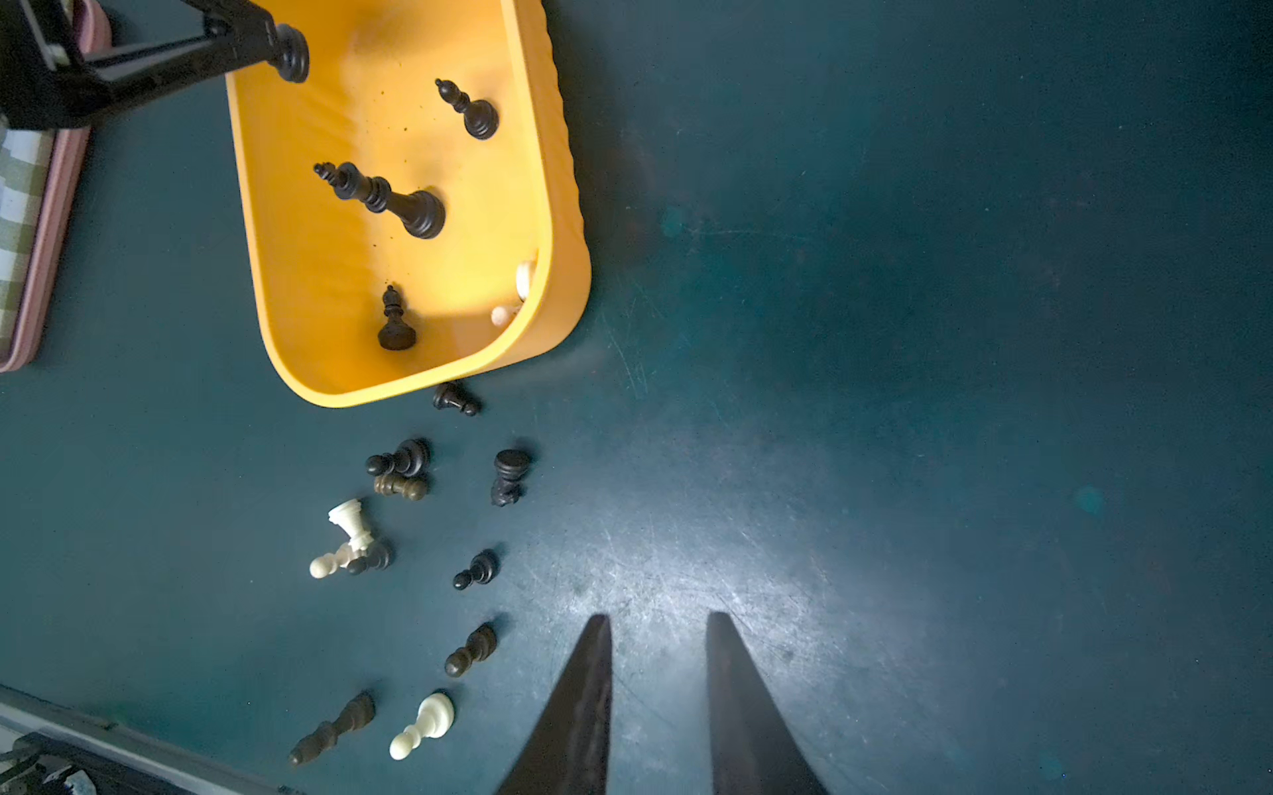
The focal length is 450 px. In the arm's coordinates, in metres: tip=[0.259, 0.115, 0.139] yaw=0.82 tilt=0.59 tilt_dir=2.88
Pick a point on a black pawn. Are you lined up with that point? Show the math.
Black pawn: pixel (479, 111)
Going straight down, the gripper lands at: (725, 514)
Error right in the image ≈ -0.133 m
Error up in the image ≈ 0.204 m
Image right, in the arm's axes = (cos(yaw), sin(yaw)) = (cos(0.82), sin(0.82)) = (0.682, 0.731)
Image up, in the arm's axes = (-sin(yaw), cos(yaw)) = (-0.731, 0.682)
Move = error right × image right + error up × image up = -0.133 × (0.682, 0.731) + 0.204 × (-0.731, 0.682) = (-0.240, 0.042) m
Goal = tip + move = (0.259, 0.115) + (-0.240, 0.042) = (0.019, 0.157) m
Length of the move = √((-0.240)² + 0.042²) = 0.244 m
Lined up (within 0.02 m)? 0.244 ≥ 0.02, so no
